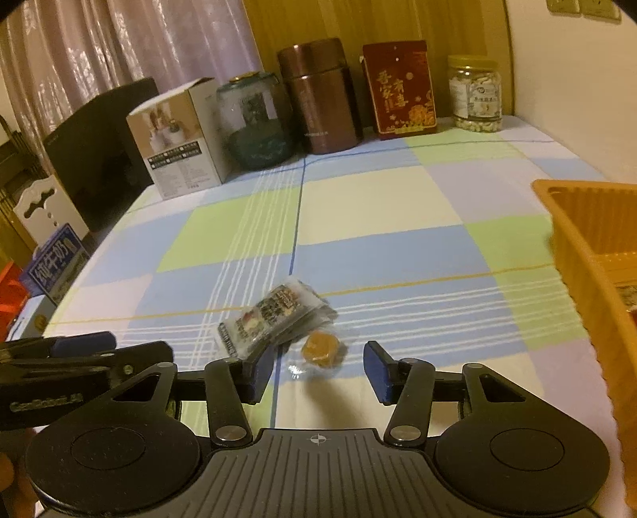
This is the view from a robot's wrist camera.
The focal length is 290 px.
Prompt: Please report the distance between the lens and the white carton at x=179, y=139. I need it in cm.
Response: I'd estimate 41.8 cm.

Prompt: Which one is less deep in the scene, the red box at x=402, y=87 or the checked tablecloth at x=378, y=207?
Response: The checked tablecloth is the nearer one.

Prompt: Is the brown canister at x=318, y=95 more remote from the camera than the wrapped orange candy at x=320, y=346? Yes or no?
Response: yes

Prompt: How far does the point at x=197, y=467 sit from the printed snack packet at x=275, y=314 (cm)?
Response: It comes to 16.5 cm.

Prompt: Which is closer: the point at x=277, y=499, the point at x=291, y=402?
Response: The point at x=277, y=499.

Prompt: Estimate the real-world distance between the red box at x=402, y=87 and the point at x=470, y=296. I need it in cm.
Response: About 36.9 cm apart.

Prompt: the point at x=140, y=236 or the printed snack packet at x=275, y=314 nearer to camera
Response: The printed snack packet at x=275, y=314, it seems.

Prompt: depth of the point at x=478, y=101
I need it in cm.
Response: Roughly 38.5 cm from the viewpoint.

